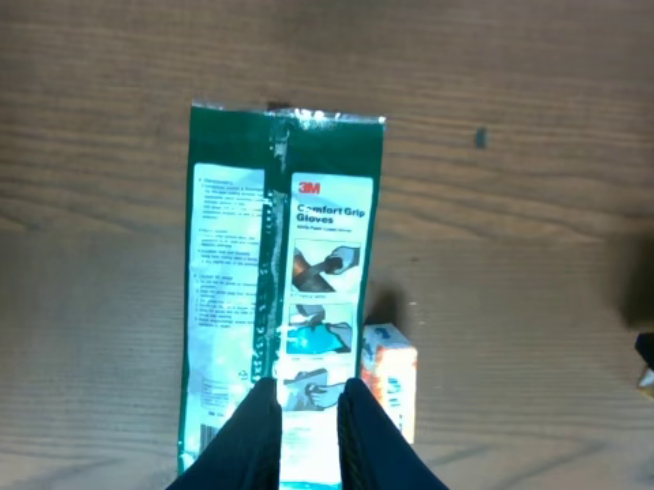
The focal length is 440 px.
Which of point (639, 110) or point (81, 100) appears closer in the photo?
point (81, 100)

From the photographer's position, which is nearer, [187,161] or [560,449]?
[187,161]

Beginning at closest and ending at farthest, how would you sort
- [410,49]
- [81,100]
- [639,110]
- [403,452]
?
1. [403,452]
2. [81,100]
3. [410,49]
4. [639,110]

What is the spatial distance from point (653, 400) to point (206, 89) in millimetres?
459

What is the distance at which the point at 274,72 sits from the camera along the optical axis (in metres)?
0.316

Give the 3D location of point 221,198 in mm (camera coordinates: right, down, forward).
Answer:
(-76, -33, 313)

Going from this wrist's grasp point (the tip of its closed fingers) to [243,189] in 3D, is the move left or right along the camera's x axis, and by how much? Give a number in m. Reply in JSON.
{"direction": "left", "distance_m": 0.054}

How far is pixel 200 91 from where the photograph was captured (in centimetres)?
31.0

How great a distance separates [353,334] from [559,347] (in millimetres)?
181

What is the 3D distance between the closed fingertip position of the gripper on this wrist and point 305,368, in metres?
0.246

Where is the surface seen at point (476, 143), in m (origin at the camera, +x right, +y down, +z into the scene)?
(0.114, -0.078, 0.345)

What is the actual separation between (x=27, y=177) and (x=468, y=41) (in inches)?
13.18

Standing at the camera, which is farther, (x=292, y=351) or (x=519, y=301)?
(x=519, y=301)

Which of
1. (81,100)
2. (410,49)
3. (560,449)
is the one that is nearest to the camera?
(81,100)

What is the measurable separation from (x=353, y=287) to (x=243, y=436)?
27.3 centimetres

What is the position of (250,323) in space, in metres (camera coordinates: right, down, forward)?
(-0.057, 0.058, 0.324)

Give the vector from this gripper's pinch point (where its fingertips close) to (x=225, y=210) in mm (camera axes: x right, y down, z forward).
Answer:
(-67, -59, 219)

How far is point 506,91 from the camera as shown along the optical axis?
343 mm

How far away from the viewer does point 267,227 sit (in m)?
0.320

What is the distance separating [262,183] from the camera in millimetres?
316

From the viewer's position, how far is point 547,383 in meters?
0.385

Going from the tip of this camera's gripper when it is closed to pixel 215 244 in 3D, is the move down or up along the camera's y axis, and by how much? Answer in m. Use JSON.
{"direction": "up", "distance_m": 0.034}

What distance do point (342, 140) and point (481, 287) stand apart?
0.534 ft

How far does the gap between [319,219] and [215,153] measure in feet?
0.290

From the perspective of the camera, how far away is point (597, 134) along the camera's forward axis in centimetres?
35.9

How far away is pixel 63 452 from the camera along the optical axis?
333 millimetres

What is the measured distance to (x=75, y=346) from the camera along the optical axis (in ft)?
1.059
